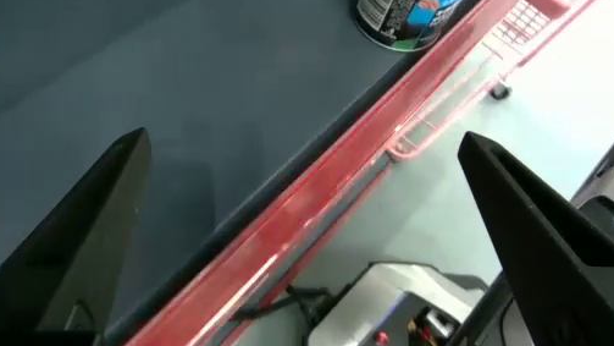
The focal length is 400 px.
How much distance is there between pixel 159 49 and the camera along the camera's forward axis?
250 mm

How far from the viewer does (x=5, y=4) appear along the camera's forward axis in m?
0.245

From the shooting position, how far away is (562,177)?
1.412 m

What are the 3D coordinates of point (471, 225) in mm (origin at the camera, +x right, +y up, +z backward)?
(528, -169, -1329)

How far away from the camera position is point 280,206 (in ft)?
0.736

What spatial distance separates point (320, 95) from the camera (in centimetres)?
25.3

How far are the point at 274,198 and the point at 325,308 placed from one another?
0.865 m

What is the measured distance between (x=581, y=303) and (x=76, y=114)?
0.244 m

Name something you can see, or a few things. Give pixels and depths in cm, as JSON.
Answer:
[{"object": "red lip", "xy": [377, 144], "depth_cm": 28.2}]

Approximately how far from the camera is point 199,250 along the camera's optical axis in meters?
0.205

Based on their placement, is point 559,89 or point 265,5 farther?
point 559,89

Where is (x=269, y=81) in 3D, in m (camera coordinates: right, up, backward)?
(-0.024, 0.058, -0.252)

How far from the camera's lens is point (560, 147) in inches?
57.47

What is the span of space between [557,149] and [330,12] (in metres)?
1.449

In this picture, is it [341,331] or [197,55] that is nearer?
[197,55]

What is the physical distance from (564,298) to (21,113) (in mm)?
263

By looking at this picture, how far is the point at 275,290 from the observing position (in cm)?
102.7

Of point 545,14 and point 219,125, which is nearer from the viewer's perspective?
point 219,125
